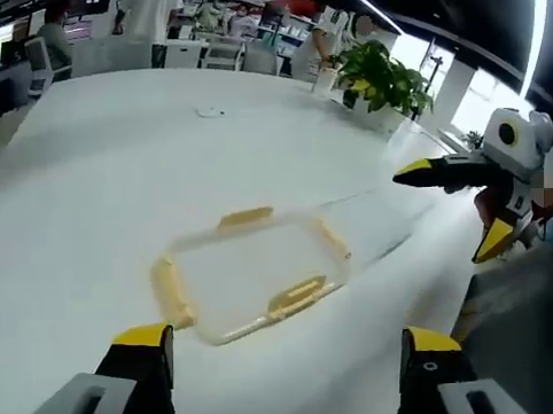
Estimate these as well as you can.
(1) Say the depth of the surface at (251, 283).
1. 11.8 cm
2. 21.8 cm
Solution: 2
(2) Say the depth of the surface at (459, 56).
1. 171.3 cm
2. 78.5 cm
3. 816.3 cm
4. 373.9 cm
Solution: 4
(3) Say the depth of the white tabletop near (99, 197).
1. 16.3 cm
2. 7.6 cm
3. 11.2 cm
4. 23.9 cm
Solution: 4
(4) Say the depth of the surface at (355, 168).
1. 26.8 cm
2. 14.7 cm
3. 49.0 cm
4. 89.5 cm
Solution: 3
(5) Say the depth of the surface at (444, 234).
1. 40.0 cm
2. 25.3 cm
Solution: 1
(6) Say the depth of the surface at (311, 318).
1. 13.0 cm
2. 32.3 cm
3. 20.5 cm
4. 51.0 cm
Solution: 3
